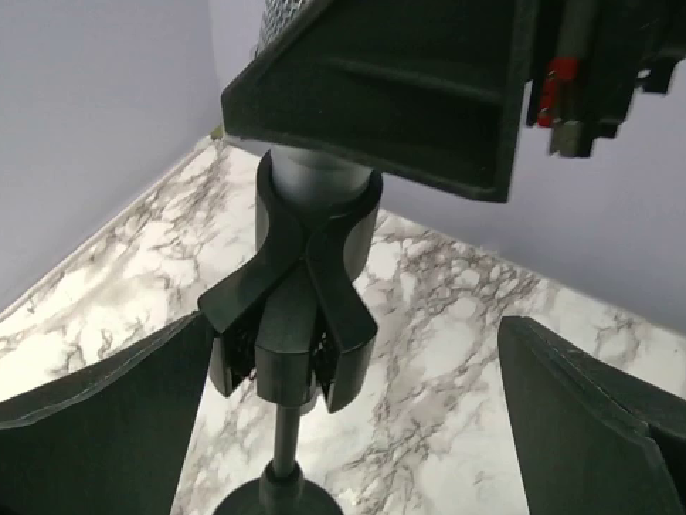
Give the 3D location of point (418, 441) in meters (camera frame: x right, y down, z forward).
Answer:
(0.067, 0.161, 0.479)

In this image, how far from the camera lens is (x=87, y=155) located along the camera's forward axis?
1.862 feet

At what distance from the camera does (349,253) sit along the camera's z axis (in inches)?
7.62

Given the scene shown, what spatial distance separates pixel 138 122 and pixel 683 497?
638mm

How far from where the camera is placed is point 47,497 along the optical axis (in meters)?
0.077

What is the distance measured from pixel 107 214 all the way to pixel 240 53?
0.797 feet

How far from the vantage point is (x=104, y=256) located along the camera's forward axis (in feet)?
1.932

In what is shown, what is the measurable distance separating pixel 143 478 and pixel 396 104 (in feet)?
0.324

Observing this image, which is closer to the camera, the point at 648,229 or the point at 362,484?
the point at 362,484

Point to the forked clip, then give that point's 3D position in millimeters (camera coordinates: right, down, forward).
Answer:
(291, 300), at (-16, 13, 172)

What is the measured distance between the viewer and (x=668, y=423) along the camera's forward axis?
75mm

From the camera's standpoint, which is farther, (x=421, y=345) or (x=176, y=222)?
(x=176, y=222)

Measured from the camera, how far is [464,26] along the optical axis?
118 mm

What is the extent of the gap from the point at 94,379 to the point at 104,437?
0.48 inches

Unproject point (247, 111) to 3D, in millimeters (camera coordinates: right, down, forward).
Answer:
(-25, -39, 151)

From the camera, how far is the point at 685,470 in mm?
60

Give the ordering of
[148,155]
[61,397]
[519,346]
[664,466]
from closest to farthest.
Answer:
[664,466], [61,397], [519,346], [148,155]

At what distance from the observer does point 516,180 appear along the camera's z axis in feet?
1.950
